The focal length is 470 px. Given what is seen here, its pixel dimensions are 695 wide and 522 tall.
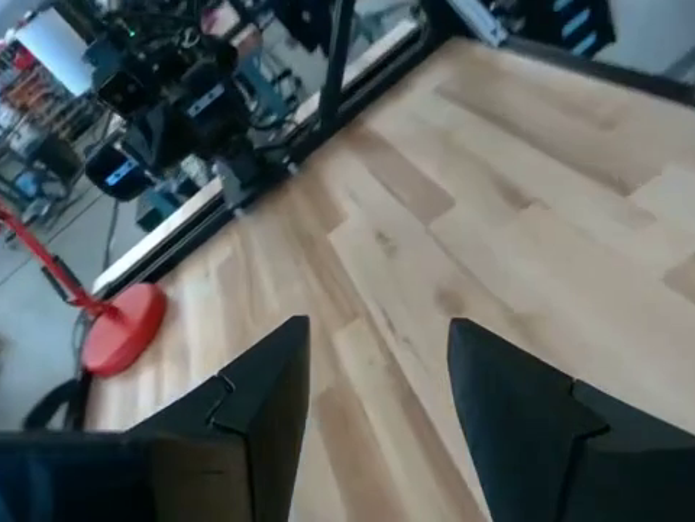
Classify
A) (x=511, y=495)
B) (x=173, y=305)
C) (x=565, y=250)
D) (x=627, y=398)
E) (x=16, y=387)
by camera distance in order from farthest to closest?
1. (x=16, y=387)
2. (x=173, y=305)
3. (x=565, y=250)
4. (x=627, y=398)
5. (x=511, y=495)

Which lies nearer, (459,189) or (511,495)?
(511,495)

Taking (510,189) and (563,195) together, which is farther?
(510,189)

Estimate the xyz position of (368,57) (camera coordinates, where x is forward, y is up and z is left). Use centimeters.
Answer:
(79.3, 34.3, -3.5)

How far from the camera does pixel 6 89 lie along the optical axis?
15.404ft

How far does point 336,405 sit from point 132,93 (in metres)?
0.381

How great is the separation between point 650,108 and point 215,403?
0.470 m

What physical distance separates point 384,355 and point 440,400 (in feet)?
0.235

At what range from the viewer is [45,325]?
3705 millimetres

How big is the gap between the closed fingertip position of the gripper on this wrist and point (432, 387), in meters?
0.269

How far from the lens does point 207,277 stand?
67.8 cm

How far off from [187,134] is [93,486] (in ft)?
1.717

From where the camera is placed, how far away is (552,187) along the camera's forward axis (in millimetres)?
416

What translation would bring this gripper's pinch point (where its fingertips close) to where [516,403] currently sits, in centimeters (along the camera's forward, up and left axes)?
(-3.6, -0.2, -1.7)

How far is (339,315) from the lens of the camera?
471mm

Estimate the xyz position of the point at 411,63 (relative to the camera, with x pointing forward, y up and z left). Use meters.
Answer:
(0.717, 0.302, -0.098)

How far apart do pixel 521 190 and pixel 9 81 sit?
580.9cm

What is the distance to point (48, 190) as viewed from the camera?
5379 millimetres

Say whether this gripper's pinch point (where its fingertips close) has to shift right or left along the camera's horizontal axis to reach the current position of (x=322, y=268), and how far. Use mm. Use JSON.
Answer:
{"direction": "left", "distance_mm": 38}

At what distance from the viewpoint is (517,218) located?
0.417 meters

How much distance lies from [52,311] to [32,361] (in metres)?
0.558

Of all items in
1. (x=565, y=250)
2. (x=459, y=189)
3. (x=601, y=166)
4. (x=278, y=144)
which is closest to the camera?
(x=565, y=250)

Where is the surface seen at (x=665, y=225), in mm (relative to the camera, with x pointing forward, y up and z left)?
(335, 25, -227)

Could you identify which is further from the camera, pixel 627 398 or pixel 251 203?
pixel 251 203

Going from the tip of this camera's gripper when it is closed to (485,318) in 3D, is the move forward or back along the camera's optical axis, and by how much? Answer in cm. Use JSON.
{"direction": "forward", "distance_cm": 26.3}

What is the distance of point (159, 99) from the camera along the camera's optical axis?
0.494 metres

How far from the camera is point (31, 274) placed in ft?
15.903
